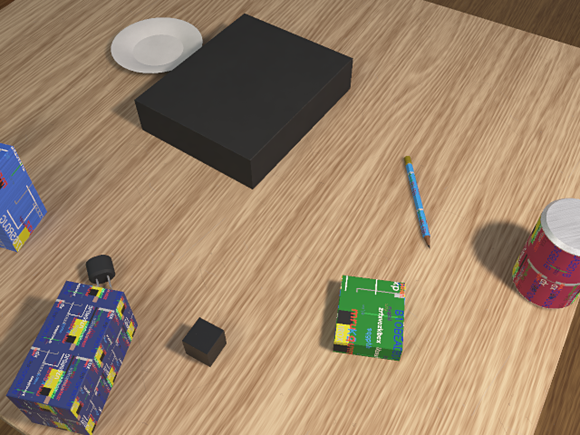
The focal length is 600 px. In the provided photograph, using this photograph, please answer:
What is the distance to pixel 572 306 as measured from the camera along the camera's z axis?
0.67 m

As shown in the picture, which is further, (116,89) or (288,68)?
(116,89)

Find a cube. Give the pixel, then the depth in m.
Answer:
(204, 342), 0.613 m

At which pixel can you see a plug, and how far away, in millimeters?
[100,269], 675 millimeters

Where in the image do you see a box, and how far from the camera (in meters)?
[246,98], 0.802 meters

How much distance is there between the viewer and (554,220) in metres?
0.61

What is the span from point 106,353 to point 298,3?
69.8 cm

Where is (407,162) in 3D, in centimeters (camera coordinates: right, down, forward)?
(15.4, -7.2, 79.4)

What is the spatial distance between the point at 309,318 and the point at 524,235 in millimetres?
285

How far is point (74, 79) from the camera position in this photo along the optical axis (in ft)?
3.00

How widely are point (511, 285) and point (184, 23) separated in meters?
0.64

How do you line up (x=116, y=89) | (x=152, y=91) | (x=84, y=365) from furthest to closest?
(x=116, y=89) > (x=152, y=91) > (x=84, y=365)

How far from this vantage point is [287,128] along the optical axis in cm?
77.9

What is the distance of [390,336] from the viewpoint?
0.62 m

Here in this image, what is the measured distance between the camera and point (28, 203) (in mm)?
715

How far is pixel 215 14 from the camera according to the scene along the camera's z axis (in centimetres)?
101.6

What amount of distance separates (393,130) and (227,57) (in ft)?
0.84

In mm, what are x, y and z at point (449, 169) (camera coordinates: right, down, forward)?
(211, -63, 797)

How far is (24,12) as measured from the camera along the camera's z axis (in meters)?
1.02

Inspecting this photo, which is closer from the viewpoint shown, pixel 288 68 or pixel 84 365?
pixel 84 365
